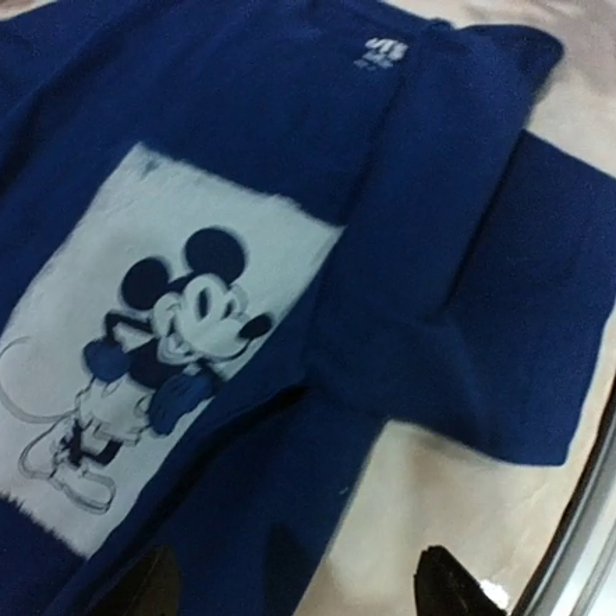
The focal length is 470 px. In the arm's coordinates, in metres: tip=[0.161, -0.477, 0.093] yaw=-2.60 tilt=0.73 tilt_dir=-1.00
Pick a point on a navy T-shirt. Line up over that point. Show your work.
Navy T-shirt: at (120, 354)
Where the gripper would land: (302, 528)
Offset right in the image ≈ -0.078 m
Offset up in the image ≈ 0.069 m
Image right, in the arm's axes = (cos(yaw), sin(yaw)) = (cos(-2.60), sin(-2.60)) = (-0.857, -0.516)
Image up, in the arm's axes = (-sin(yaw), cos(yaw)) = (0.516, -0.857)
Move = offset right · image right + offset up · image up = -0.078 · (-0.857, -0.516) + 0.069 · (0.516, -0.857) = (0.102, -0.019) m
Target = tip + move = (0.161, -0.477) + (0.102, -0.019) = (0.263, -0.496) m
Distance to move = √(0.102² + (-0.019)²) = 0.104 m
Already lined up (within 0.02 m)? 0.104 ≥ 0.02, so no
